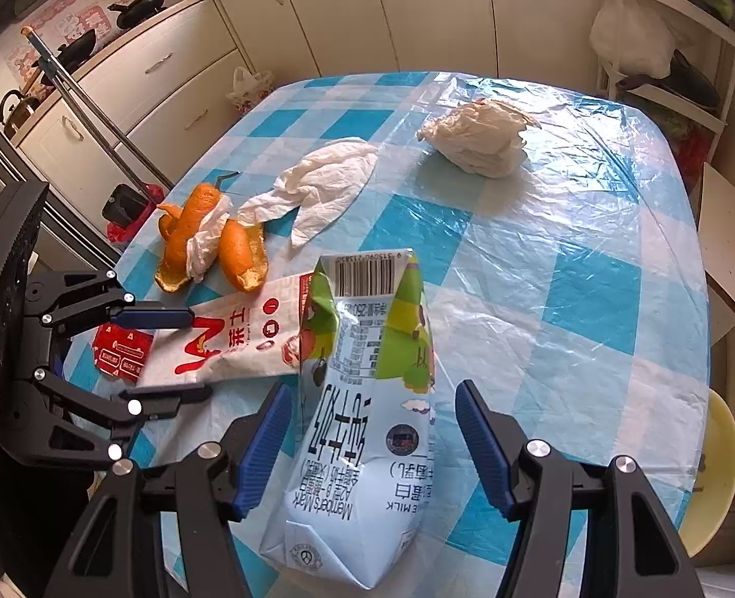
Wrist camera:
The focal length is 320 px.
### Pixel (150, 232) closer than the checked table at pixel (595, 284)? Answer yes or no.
no

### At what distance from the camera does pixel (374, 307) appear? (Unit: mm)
120 mm

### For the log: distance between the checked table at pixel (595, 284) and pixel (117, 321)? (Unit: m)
0.280 m

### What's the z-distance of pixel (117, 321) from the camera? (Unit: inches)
6.0 in

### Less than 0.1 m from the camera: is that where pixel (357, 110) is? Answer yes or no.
no

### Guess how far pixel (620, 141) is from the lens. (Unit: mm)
179 mm

